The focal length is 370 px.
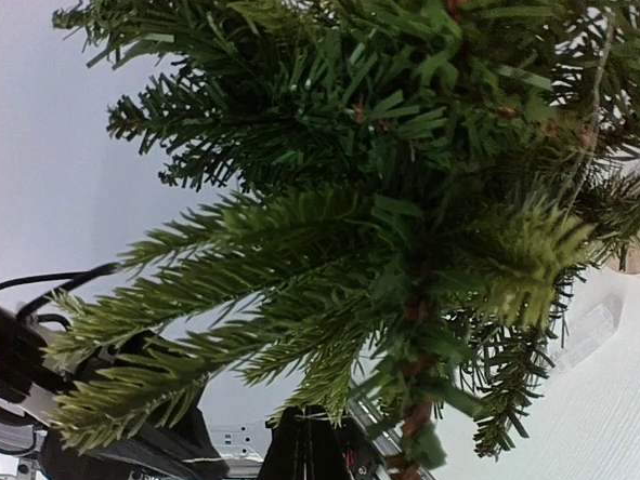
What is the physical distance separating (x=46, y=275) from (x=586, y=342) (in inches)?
30.11

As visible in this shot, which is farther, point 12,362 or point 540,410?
point 540,410

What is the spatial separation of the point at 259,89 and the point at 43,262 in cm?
61.6

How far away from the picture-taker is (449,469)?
1.261 feet

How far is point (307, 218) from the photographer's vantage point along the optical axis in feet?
0.354

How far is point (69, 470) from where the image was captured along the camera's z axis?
0.421 ft

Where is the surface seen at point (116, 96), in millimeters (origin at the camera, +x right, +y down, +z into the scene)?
(-330, -233, 512)

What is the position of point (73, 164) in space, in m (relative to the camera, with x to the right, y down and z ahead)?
(-0.404, -0.122, 0.510)

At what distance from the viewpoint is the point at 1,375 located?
112mm

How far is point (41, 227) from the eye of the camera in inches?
20.02

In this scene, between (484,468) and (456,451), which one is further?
(456,451)

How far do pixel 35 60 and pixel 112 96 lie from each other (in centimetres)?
16.7

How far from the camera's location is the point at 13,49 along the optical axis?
1.384 ft

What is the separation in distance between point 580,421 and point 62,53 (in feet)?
2.756

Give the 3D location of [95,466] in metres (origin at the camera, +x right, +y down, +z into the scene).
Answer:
(-0.115, 0.118, 0.144)

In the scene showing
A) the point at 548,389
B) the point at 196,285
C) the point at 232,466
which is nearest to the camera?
the point at 196,285

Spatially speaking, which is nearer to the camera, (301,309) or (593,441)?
(301,309)

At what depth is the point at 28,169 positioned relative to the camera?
48.1cm

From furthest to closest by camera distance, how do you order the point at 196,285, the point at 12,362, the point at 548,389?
1. the point at 548,389
2. the point at 12,362
3. the point at 196,285

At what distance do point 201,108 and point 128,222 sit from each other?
0.526 metres

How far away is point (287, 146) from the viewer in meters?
0.123

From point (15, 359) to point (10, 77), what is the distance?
59.4 cm

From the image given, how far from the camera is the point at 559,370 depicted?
29.1 cm
